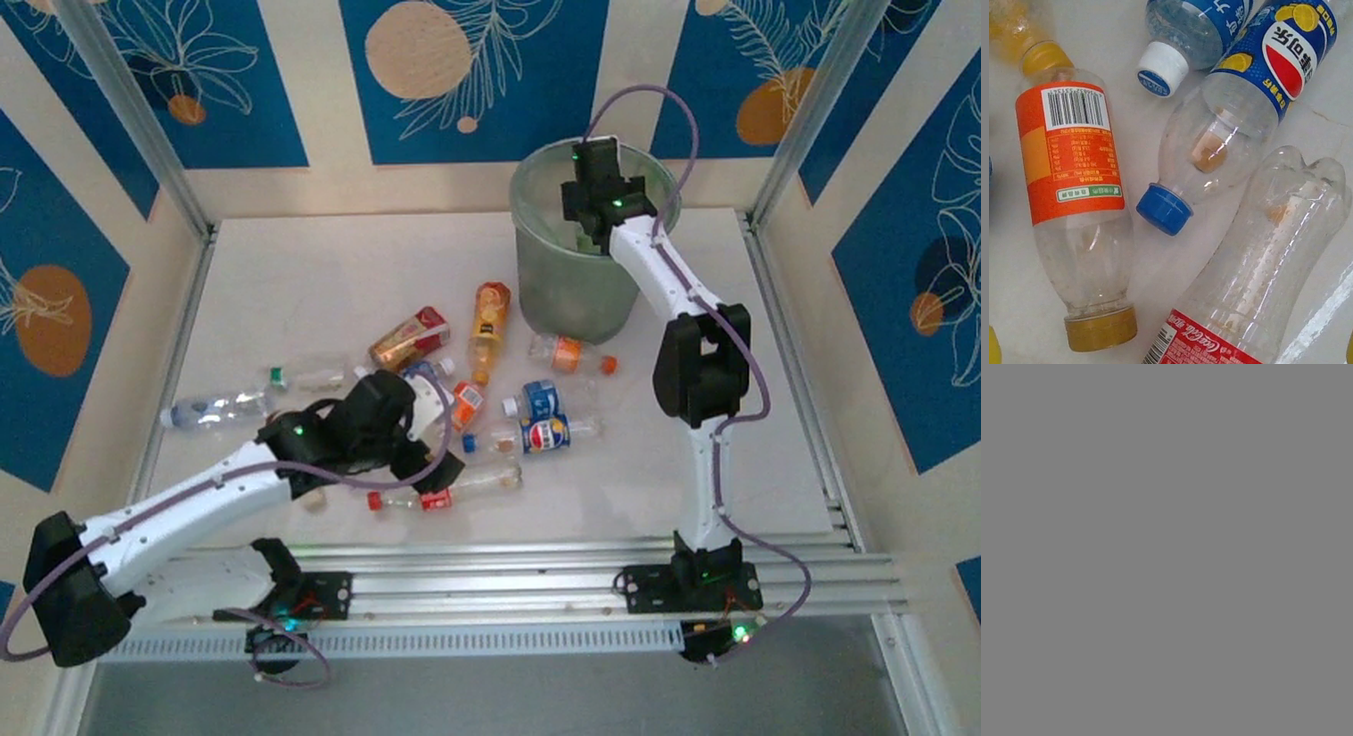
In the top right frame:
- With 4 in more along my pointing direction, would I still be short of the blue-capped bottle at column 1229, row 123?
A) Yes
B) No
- A)
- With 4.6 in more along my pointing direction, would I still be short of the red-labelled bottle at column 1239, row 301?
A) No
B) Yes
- A)
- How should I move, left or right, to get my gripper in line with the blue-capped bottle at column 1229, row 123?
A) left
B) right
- B)
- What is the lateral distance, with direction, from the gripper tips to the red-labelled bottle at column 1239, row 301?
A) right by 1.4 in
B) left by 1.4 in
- A)
